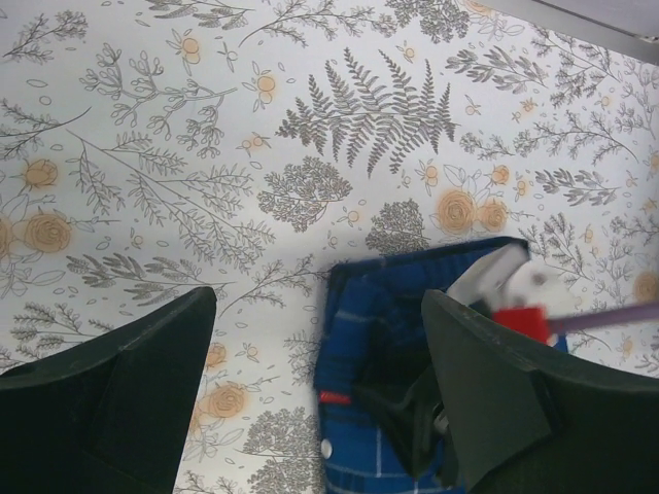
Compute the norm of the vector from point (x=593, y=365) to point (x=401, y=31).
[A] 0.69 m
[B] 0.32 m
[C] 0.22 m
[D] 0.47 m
[B] 0.32 m
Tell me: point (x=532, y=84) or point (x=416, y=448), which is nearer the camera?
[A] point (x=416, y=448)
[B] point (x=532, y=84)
[A] point (x=416, y=448)
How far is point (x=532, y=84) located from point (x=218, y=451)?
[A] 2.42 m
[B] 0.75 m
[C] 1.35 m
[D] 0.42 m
[D] 0.42 m
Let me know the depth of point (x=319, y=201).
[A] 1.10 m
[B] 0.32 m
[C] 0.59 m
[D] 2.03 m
[B] 0.32 m
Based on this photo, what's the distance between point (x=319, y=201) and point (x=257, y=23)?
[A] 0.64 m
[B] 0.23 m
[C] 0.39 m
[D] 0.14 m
[D] 0.14 m
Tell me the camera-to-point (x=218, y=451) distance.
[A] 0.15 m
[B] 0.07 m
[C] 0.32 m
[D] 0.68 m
[C] 0.32 m
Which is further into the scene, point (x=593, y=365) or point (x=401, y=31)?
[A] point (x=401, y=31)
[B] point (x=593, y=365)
[A] point (x=401, y=31)
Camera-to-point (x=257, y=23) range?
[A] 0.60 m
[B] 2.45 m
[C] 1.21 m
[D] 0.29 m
[D] 0.29 m
